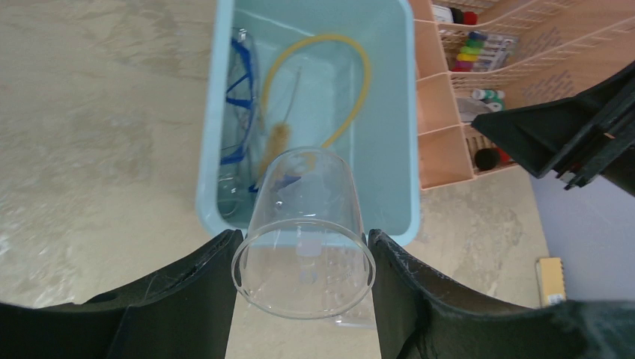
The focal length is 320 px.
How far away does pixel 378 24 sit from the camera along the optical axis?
393mm

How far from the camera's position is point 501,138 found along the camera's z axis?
27.9cm

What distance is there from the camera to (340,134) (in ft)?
1.48

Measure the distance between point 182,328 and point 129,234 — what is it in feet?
0.99

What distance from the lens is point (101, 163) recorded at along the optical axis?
327mm

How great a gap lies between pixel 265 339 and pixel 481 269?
407mm

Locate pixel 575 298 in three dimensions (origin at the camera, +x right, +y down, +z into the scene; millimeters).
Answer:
(540, 248, 678)

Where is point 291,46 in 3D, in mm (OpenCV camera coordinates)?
(-41, -183, 431)

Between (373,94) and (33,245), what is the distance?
15.24 inches

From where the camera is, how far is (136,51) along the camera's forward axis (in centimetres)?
35.9

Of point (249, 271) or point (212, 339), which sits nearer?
point (212, 339)

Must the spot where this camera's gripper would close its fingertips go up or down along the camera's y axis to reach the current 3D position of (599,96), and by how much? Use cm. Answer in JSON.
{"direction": "up", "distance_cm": 8.7}

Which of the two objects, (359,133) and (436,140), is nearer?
(359,133)

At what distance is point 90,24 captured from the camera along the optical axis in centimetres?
34.1

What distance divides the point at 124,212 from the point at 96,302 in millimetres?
303

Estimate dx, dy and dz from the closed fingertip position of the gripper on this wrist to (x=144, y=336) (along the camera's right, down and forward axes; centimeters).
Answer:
(-2.7, 0.5, -8.7)

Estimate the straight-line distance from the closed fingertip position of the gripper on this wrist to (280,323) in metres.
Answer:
0.29

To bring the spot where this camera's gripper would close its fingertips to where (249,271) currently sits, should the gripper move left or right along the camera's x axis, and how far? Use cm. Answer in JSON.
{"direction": "left", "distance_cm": 2.1}

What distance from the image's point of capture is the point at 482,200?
1.997 ft

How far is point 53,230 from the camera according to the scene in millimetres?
301

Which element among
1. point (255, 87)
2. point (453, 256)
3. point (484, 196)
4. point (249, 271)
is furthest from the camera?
point (484, 196)

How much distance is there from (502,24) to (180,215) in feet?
1.94

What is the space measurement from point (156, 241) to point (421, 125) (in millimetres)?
415

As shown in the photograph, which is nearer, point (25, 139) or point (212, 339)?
point (212, 339)

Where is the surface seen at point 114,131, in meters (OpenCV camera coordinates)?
(-0.220, -0.054, 0.337)

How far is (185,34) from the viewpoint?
38.7 cm

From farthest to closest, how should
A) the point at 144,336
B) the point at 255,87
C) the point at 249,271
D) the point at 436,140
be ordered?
the point at 436,140, the point at 255,87, the point at 249,271, the point at 144,336
